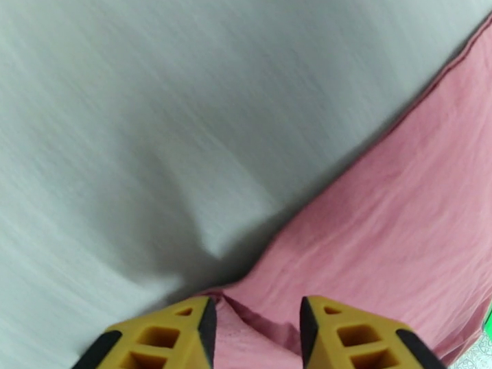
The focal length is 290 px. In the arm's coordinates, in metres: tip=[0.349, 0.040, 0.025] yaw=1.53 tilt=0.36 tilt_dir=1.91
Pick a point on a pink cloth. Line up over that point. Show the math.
Pink cloth: at (406, 240)
Spot straight below the gripper: (238, 282)
Offset right in the image ≈ 0.092 m
Offset up in the image ≈ -0.002 m
Image right, in the arm's axes = (cos(yaw), sin(yaw)) = (cos(1.53), sin(1.53)) = (0.041, 0.999)
Image up, in the arm's axes = (-sin(yaw), cos(yaw)) = (-0.999, 0.041)
Move = offset right · image right + offset up · image up = 0.092 · (0.041, 0.999) + (-0.002) · (-0.999, 0.041) = (0.006, 0.092) m
Goal = tip + move = (0.349, 0.040) + (0.006, 0.092) = (0.355, 0.132) m
Distance to move = √(0.006² + 0.092²) = 0.092 m
Already lined up (within 0.02 m)? 0.092 ≥ 0.02, so no
